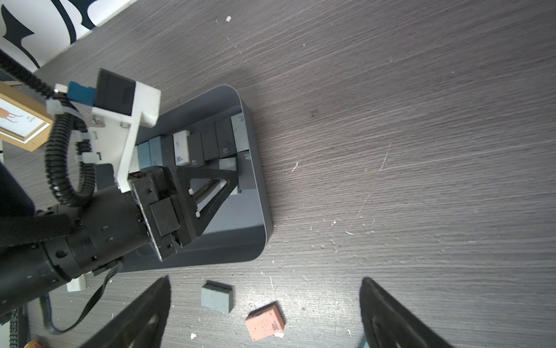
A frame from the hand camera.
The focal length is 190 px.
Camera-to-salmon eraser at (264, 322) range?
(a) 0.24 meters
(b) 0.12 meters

a

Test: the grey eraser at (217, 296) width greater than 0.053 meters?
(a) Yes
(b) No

b

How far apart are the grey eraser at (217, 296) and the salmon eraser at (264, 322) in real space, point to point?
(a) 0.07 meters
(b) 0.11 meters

a

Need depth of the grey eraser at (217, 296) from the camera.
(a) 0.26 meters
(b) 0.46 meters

a

